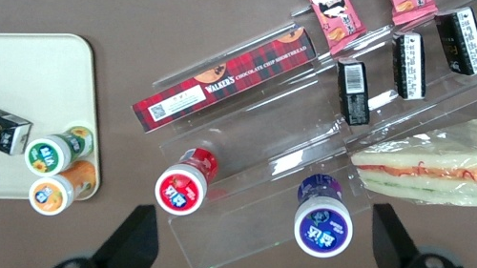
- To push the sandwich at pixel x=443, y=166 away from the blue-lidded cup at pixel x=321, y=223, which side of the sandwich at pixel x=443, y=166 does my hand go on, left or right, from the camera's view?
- left
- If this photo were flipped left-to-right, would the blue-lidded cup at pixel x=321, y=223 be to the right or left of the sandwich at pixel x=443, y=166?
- right
